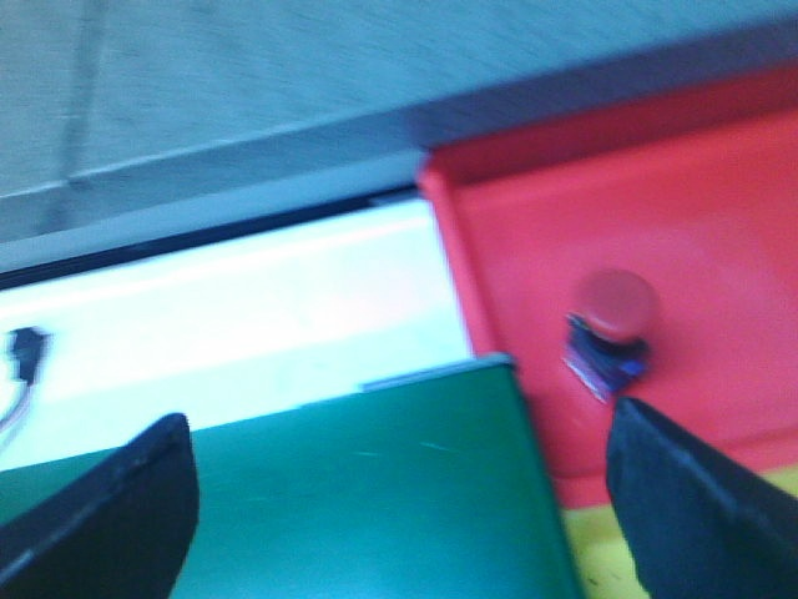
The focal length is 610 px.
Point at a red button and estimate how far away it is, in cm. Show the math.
Position in the image: (616, 300)
Edge pixels: (617, 270), (617, 342)
Apparent span = 342 - 270 = 72 px
True span ≈ 3.7 cm
Depth = focal length * true span / apparent span = 610 * 3.7 / 72 = 31.3 cm
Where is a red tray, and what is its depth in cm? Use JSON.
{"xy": [671, 187], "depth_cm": 42.6}
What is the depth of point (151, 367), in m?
0.408
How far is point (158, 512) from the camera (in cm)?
9.6
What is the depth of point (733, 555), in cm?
7.6
